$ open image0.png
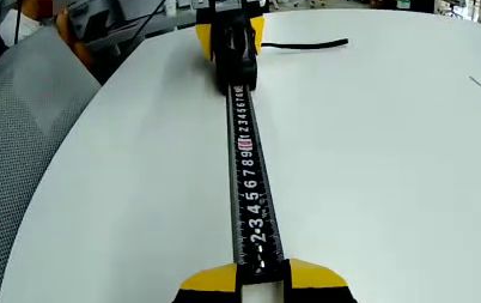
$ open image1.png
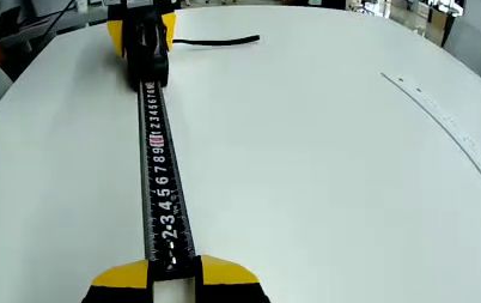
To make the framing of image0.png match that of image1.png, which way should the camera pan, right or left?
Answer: right
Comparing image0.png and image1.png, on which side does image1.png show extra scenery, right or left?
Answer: right
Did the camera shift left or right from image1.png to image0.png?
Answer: left
